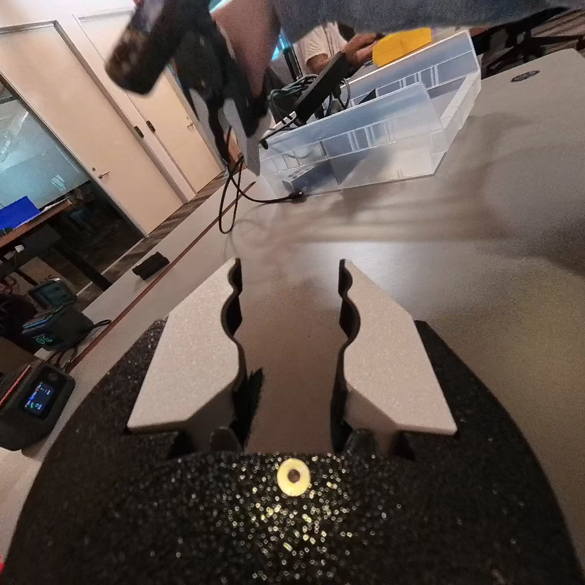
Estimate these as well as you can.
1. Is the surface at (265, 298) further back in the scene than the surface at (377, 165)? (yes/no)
No
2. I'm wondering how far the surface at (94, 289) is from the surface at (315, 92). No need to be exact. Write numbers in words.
Three hundred sixty-two centimetres
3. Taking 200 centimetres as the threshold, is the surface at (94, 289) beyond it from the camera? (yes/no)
Yes
